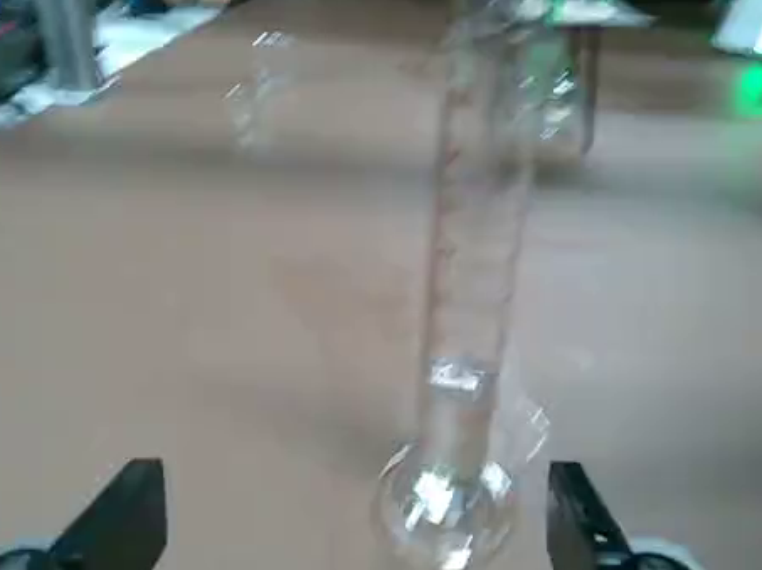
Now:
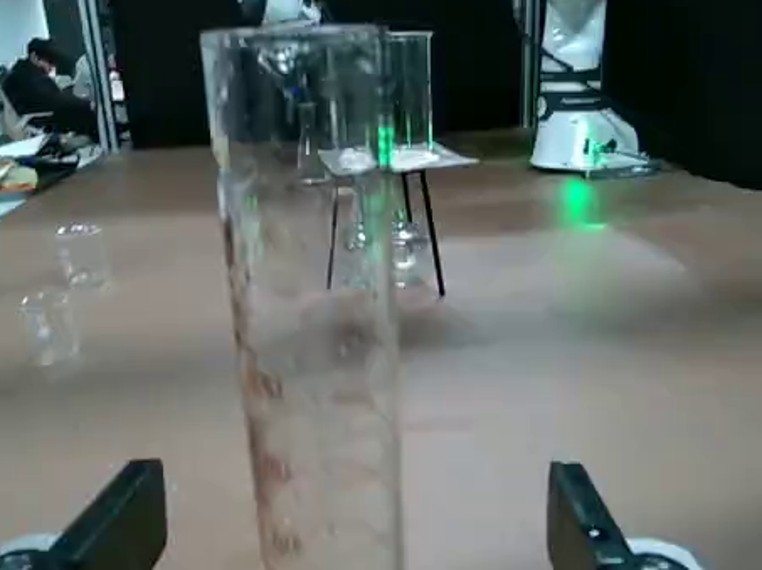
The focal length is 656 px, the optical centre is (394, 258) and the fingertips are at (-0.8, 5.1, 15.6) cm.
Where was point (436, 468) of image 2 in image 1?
[550, 281]
